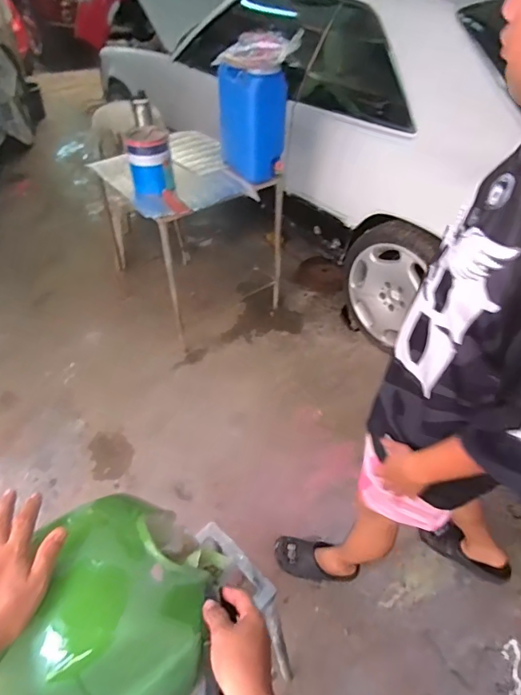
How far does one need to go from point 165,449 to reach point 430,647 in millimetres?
1127

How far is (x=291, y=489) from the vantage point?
66.14 inches

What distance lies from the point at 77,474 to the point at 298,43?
1.72 metres

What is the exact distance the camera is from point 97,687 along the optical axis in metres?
0.48

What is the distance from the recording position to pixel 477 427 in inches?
27.42

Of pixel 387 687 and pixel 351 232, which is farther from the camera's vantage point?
pixel 351 232

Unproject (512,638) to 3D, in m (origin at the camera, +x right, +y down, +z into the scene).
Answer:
(0.759, 0.877, 1.340)

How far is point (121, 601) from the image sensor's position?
1.666ft

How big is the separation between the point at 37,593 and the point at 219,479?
1.34 meters

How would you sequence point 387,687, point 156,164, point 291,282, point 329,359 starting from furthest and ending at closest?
1. point 291,282
2. point 329,359
3. point 156,164
4. point 387,687

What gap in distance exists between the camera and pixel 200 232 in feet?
8.78

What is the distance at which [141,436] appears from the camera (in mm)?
1827

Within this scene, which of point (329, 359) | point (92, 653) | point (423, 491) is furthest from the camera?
point (329, 359)

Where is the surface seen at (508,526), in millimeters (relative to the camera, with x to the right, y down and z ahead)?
(871, 630, 1563)

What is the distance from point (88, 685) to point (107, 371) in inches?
70.91

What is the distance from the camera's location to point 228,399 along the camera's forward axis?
1.99 metres

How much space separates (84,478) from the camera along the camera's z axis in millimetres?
1725

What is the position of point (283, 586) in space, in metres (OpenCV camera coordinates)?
(0.072, 0.762, 1.418)

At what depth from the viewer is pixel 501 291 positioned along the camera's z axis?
1.923ft

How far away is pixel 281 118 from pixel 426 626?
1796 mm

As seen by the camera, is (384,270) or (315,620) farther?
(384,270)

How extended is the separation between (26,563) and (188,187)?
1682mm
